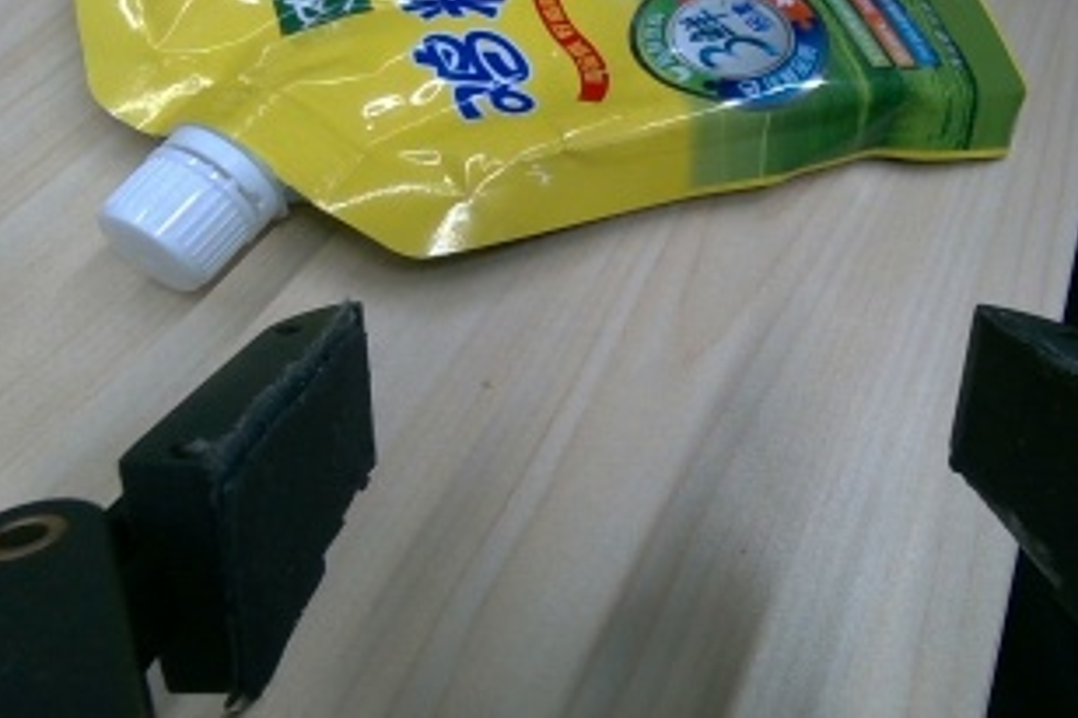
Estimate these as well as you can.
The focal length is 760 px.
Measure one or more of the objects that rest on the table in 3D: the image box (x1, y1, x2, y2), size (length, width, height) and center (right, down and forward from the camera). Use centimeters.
1. white round object: [98, 126, 287, 291]; [2.5, 2.0, 1.6]; [-6.0, -2.5, 13.8] cm

